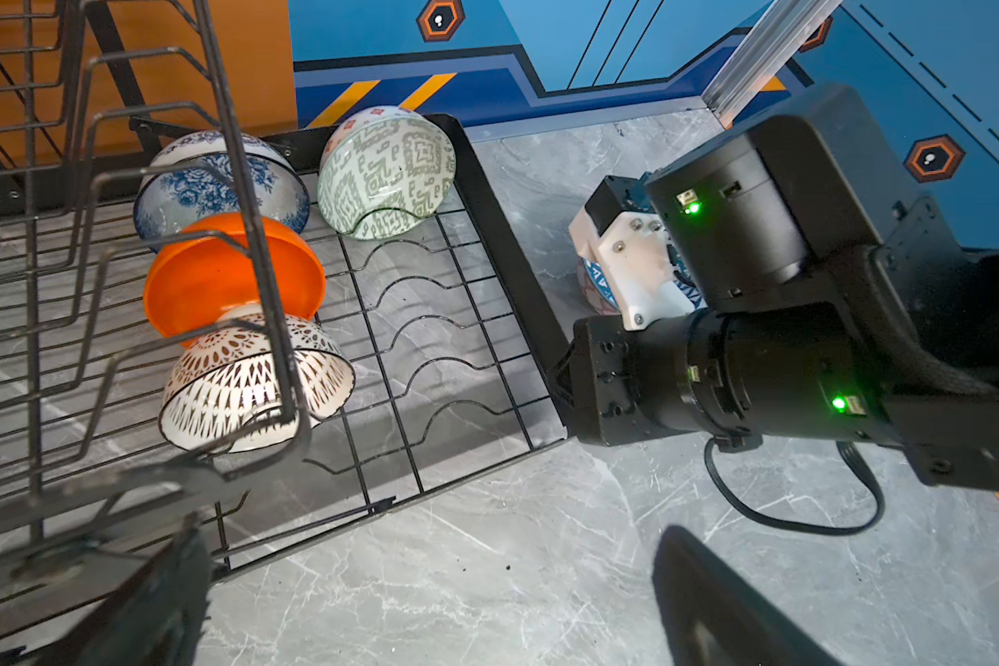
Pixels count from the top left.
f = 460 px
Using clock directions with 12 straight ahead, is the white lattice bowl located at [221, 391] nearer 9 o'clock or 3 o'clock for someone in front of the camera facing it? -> 3 o'clock
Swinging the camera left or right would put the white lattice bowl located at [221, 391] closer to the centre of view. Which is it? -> left
